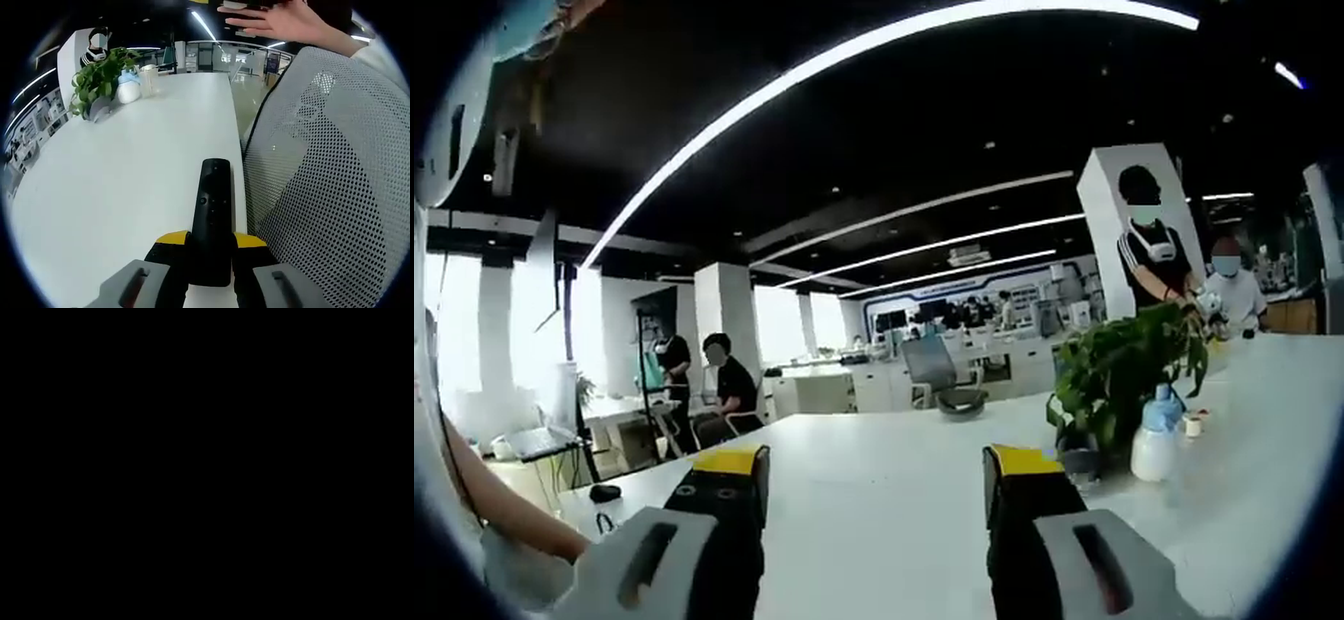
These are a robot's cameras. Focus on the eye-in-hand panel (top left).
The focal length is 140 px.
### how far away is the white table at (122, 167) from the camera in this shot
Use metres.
About 0.190 m from the camera.

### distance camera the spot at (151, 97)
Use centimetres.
It's roughly 47.4 cm from the lens.

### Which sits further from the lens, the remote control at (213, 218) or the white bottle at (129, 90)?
The more distant is the white bottle.

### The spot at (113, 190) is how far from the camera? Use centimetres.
Its depth is about 15.7 cm.

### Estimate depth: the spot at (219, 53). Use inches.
Roughly 138.9 in from the viewpoint.

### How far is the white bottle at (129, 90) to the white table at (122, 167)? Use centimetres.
Estimated: 43.7 cm.

